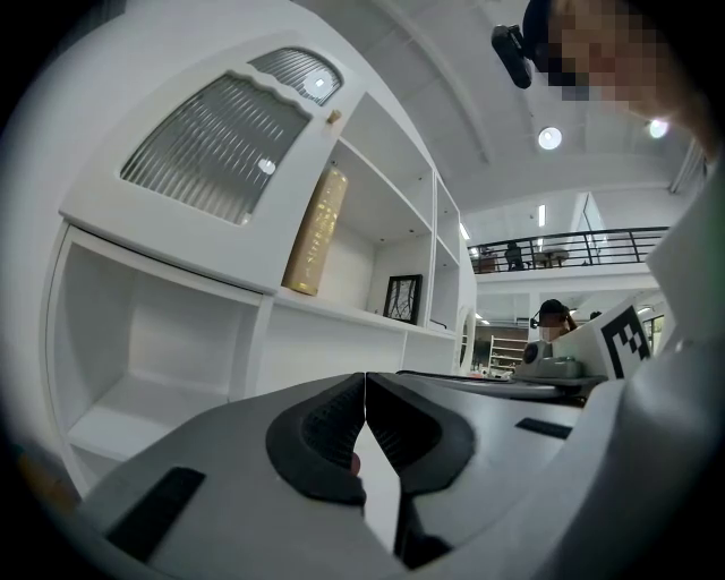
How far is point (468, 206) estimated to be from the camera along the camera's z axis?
147.20 inches

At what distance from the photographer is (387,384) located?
9.0 cm

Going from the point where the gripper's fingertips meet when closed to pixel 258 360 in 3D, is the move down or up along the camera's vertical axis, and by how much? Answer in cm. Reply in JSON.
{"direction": "down", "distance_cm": 3.4}

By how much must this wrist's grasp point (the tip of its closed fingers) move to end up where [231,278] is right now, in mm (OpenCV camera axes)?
(-149, -65, 46)

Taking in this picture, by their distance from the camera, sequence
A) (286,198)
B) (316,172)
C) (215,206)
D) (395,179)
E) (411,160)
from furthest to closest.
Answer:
(395,179) → (411,160) → (316,172) → (286,198) → (215,206)

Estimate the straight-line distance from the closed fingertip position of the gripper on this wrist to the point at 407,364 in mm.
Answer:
727

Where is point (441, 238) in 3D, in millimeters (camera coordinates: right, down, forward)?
(384, -253, 791)

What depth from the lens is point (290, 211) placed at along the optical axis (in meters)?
0.200

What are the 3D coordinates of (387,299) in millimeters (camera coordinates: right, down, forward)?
(75, 33, 532)

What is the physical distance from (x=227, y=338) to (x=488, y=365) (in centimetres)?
552.8

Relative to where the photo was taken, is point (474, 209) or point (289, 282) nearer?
point (289, 282)

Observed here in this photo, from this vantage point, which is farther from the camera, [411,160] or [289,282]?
[411,160]

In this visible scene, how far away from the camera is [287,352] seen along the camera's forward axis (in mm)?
420

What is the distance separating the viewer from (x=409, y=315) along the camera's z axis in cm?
46.8

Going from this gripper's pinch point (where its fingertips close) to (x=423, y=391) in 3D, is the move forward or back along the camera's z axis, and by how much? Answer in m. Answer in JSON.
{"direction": "back", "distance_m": 0.032}

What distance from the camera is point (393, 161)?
580 mm

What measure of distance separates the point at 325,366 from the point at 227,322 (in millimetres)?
304

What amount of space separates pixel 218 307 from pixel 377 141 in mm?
715

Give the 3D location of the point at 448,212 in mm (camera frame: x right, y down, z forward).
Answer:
(425, -390, 773)

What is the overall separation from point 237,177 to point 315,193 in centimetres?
12.2

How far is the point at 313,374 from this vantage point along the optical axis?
0.464 meters

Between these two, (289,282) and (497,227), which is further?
(497,227)

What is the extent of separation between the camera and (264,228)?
17.8 cm

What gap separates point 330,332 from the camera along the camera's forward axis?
515 mm

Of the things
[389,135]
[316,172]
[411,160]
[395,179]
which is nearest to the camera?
[316,172]

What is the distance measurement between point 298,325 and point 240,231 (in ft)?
1.098
